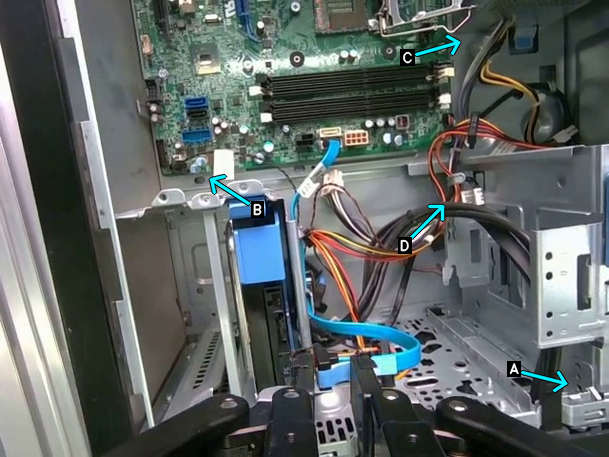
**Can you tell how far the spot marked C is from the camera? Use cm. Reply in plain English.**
It's roughly 31.9 cm from the lens.

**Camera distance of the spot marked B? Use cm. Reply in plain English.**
Roughly 31.5 cm.

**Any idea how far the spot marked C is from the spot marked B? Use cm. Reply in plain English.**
About 24.0 cm, straight-line.

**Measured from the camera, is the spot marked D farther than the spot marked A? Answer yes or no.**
yes

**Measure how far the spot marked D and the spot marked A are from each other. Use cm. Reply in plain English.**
Approximately 13.0 cm.

